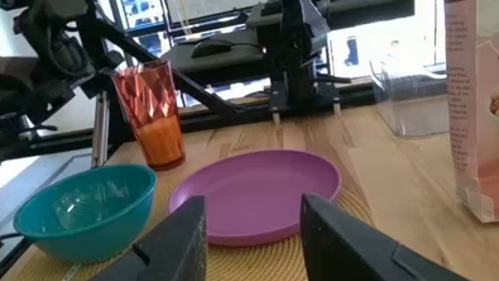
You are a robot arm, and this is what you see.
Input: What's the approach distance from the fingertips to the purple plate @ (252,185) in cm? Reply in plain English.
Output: Something like 36.7 cm.
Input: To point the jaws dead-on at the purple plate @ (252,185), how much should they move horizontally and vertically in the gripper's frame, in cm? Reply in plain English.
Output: Move the gripper 3.2 cm to the right and 17.4 cm down.
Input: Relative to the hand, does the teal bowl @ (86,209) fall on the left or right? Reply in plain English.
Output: Hmm, left.
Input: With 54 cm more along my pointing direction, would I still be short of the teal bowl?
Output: no
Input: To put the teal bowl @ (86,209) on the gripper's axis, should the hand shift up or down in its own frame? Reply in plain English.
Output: In the gripper's own frame, pointing straight at the teal bowl @ (86,209) requires the gripper to move down.
